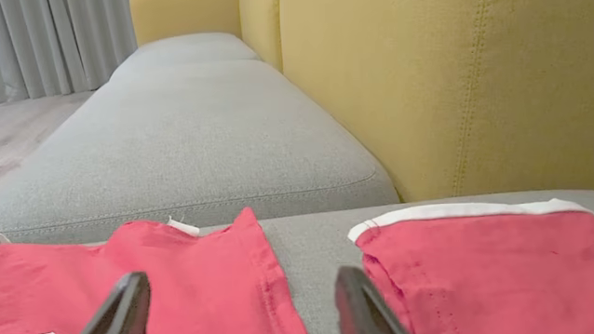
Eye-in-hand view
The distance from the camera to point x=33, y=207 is 20.7 inches.
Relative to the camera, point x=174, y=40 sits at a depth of 91.9 inches.
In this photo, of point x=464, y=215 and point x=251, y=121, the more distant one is point x=251, y=121.
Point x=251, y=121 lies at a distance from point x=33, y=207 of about 13.8 inches.
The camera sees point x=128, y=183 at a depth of 22.0 inches.
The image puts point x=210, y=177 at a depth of 22.3 inches.
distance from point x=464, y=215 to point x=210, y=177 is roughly 13.6 inches
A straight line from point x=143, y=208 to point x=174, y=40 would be 77.5 inches long.
